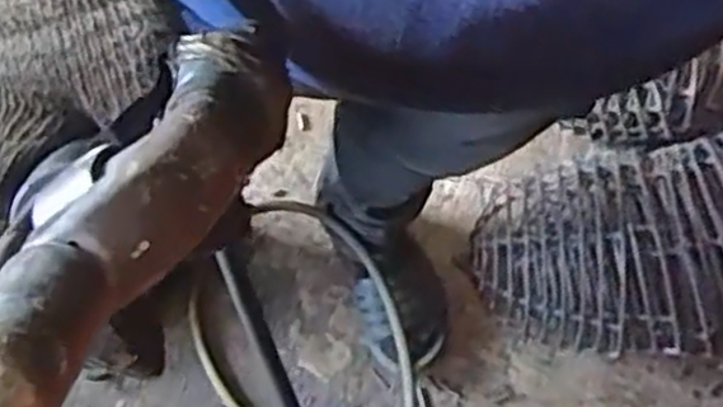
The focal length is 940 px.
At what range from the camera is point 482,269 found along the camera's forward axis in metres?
1.22

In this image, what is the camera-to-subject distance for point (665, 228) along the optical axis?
1.13m

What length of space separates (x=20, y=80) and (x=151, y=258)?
0.325 feet

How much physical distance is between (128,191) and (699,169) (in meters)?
1.07

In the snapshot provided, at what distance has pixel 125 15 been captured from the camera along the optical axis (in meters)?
0.28

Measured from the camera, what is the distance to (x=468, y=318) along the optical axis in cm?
124.5

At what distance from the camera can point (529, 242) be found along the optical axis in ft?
3.89

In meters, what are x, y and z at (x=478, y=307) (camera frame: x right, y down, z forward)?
(0.142, 0.132, 1.251)

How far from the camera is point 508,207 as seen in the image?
1.22 metres

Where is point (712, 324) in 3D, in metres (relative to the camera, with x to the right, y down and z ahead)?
(0.378, 0.135, 1.144)

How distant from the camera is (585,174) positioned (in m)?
1.20

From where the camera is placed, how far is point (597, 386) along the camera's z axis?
124.6 centimetres

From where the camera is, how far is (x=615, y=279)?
3.681ft

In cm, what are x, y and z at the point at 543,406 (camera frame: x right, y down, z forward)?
(21.6, 25.0, 122.7)
